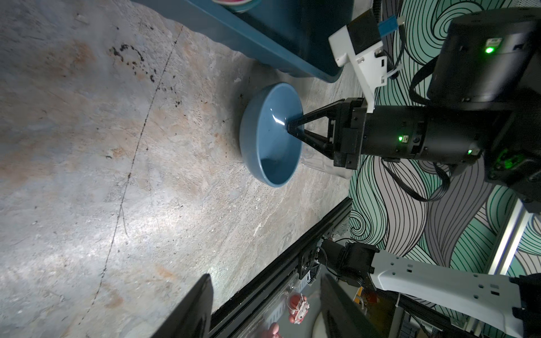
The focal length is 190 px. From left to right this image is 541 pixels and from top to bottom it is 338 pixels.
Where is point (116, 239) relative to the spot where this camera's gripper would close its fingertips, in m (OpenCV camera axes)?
(-0.124, 0.000, 0.064)

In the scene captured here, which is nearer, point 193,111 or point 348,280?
point 193,111

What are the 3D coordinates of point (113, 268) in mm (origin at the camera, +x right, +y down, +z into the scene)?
(-129, 74, 160)

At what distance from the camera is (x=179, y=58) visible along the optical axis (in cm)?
17.0

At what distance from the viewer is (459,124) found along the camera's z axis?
18.2 centimetres

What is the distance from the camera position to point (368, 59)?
0.204 metres

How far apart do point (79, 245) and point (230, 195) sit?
0.469 feet

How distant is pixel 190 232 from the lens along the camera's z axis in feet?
0.692

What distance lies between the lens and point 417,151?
0.669ft

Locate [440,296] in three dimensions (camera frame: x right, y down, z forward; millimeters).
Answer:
(289, 190, 313)

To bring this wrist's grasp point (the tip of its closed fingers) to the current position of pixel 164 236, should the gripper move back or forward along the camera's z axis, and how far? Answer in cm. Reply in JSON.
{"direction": "forward", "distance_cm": 9.5}

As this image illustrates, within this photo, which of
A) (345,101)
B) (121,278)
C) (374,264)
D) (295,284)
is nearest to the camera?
(121,278)

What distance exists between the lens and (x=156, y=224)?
181 millimetres

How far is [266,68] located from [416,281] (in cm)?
42.1

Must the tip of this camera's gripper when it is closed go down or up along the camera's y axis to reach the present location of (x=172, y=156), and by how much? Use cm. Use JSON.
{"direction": "up", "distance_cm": 6.6}

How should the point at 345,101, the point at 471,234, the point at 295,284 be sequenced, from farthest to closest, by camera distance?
the point at 471,234 > the point at 295,284 > the point at 345,101

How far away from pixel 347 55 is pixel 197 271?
11.35 inches

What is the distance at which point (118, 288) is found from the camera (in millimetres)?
166

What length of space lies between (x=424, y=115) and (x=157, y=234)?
29.1cm

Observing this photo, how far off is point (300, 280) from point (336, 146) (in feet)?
1.167

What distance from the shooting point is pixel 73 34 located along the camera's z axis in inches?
4.72

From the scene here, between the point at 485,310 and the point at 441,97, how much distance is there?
0.314 m

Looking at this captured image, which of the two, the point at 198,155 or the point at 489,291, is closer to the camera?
the point at 198,155

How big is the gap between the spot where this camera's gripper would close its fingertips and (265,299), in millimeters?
319

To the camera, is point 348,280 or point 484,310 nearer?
point 484,310

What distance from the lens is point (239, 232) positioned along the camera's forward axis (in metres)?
0.274

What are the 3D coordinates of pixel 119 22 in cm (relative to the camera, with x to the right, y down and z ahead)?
(-10.5, -10.1, 13.5)
